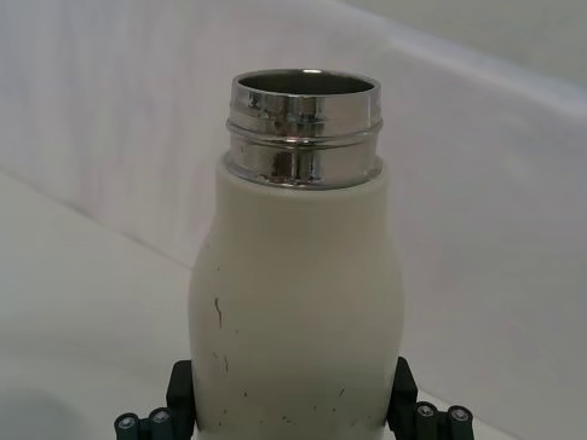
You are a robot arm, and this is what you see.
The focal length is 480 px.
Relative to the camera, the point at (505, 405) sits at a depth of 0.441 meters.
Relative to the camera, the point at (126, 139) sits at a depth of 0.488 meters.
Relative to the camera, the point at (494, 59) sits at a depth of 0.380 meters.
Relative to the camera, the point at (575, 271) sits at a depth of 0.389 meters.
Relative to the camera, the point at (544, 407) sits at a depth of 0.430 meters.
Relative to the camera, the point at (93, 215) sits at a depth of 0.531 meters.
